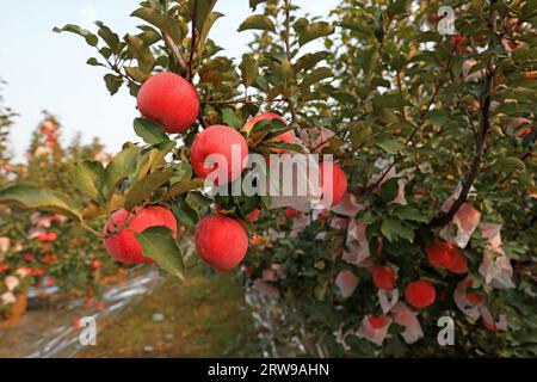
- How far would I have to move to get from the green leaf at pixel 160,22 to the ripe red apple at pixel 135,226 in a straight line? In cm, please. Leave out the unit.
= 24.5
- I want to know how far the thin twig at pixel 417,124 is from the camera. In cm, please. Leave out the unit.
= 88.1
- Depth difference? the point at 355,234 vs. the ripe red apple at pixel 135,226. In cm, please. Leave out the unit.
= 41.9
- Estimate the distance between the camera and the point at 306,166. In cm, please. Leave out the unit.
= 74.0
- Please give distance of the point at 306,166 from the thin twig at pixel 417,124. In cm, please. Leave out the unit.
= 24.7
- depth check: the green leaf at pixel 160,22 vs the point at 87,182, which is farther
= green leaf at pixel 160,22
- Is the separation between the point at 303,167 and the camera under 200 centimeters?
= Yep
